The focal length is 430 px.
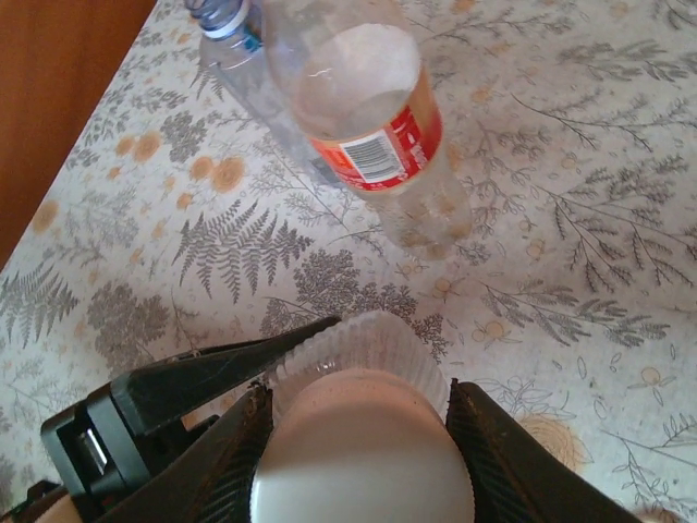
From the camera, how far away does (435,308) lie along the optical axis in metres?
0.302

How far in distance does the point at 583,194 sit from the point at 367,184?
6.72 inches

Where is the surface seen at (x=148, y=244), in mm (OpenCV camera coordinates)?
(-213, -22, 447)

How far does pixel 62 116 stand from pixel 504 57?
1.999ft

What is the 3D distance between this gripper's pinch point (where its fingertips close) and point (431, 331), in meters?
0.210

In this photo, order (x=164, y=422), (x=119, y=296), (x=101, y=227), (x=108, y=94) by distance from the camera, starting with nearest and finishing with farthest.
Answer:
(x=164, y=422) → (x=119, y=296) → (x=101, y=227) → (x=108, y=94)

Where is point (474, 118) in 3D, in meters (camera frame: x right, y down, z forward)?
(0.100, -0.119, 0.341)

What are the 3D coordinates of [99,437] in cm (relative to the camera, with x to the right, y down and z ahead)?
(-8.5, 5.8, 14.2)

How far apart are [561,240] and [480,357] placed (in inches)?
3.78

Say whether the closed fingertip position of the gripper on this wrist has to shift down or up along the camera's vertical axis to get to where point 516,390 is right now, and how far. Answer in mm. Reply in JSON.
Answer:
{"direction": "down", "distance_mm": 46}

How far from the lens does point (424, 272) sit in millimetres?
315

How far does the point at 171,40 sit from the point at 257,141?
0.859 feet

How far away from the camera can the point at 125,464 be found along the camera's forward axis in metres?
0.139

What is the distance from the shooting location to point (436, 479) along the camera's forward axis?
0.077 metres

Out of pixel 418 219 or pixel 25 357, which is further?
pixel 25 357

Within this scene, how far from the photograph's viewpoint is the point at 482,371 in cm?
27.6

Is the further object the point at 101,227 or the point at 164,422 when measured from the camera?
the point at 101,227

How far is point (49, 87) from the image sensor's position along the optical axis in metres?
0.591

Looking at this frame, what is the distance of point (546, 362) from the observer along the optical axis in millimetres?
264

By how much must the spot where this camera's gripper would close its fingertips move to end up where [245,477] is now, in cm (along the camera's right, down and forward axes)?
(-2.2, 0.9, -1.4)

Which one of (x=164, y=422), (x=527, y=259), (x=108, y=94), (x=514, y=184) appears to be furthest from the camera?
(x=108, y=94)

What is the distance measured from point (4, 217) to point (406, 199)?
629mm

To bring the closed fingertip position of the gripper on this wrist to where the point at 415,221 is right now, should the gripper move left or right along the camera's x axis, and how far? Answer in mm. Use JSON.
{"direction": "right", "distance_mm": 38}

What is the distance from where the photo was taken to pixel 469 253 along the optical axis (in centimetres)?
30.6

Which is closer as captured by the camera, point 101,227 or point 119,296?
point 119,296

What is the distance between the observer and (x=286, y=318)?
1.144 ft

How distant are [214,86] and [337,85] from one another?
0.390 metres
